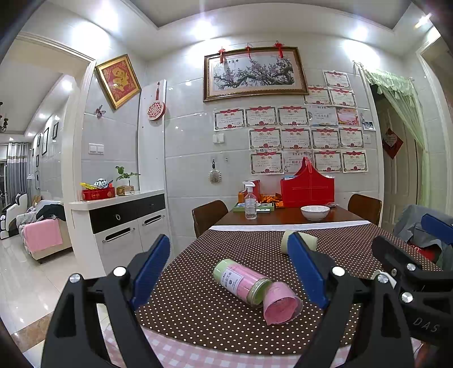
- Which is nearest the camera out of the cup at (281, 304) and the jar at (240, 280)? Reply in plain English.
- The closer one is the cup.
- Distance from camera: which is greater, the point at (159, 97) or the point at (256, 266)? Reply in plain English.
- The point at (159, 97) is further away.
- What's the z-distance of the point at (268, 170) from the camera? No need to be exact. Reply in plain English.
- 1444 mm, roughly.
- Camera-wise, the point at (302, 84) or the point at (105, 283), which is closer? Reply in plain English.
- The closer one is the point at (105, 283).
